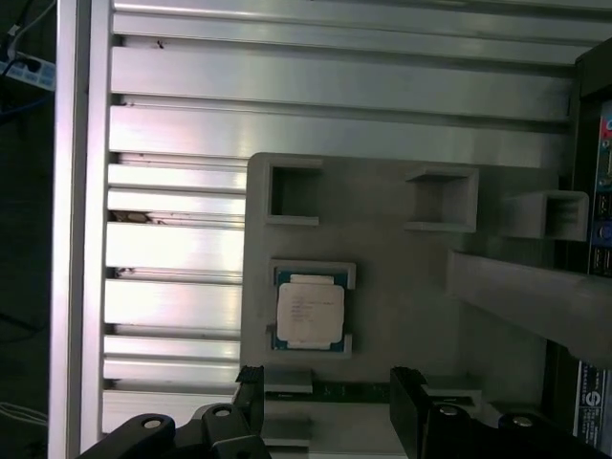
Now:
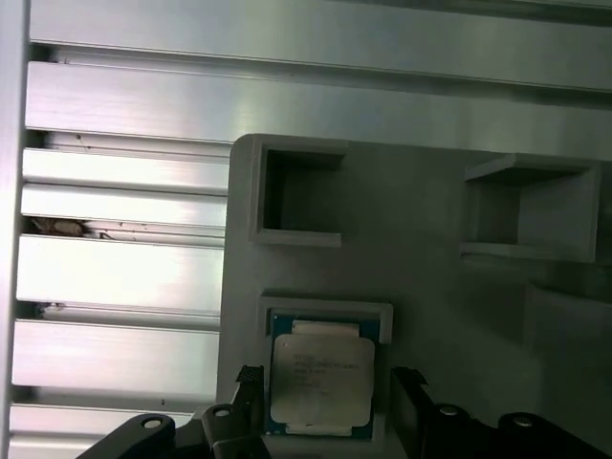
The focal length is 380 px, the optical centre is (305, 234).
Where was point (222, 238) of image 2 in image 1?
[241, 222]
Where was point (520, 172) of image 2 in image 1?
[433, 176]
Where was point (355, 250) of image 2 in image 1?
[331, 228]
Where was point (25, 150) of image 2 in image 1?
[109, 166]
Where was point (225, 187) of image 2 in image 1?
[243, 188]
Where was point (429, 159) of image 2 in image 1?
[380, 166]
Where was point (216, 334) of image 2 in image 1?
[240, 286]
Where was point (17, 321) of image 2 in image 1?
[106, 280]
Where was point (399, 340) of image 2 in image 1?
[362, 288]
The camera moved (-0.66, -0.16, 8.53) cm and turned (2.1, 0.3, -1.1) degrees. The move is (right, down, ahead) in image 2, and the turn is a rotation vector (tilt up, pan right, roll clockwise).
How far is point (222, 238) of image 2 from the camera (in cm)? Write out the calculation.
Match in image 1: (241, 222)
Lens distortion: small
Corrected for the turn = (241, 222) rotated by (-2.1, -0.3, 1.1) degrees = (239, 235)
Shift in x = 239 - 222 = 17 px
Pixels from centre = 239 - 305 = -66 px
Depth = (focal length * move right - pixels from centre * move ahead) / shift = (380 * (-0.66) - (-66) * 8.53) / 17 = (-250.8 - (-562.98)) / 17 = 312.18 / 17 = 18.4 cm
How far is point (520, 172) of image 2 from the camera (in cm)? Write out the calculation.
Match in image 1: (433, 176)
Lens distortion: small
Corrected for the turn = (433, 176) rotated by (-2.1, -0.3, 1.1) degrees = (431, 193)
Shift in x = 431 - 520 = -89 px
Pixels from centre = 431 - 305 = 126 px
Depth = (focal length * move right - pixels from centre * move ahead) / shift = (380 * (-0.66) - 126 * 8.53) / (-89) = (-250.8 - 1074.78) / (-89) = -1325.58 / (-89) = 14.9 cm
